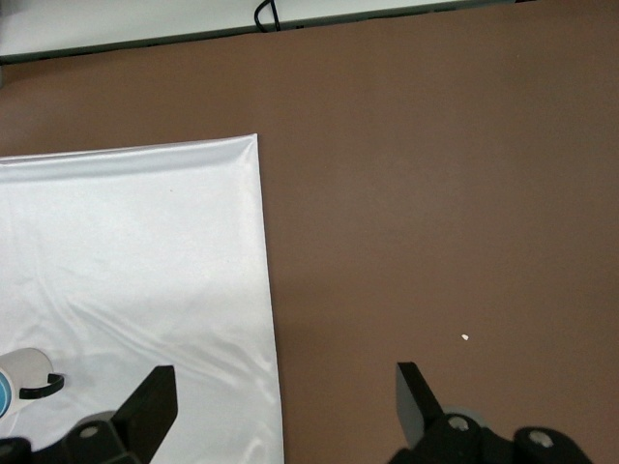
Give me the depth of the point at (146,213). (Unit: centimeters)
Roughly 61.6 cm from the viewpoint.
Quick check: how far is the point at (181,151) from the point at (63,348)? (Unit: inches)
About 15.1 in, straight-line.
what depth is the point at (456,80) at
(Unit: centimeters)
It's about 59.5 cm away.
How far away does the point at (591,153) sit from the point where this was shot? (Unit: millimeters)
The depth is 582 mm.
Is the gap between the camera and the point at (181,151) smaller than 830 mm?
yes
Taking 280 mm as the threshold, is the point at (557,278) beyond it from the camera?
yes
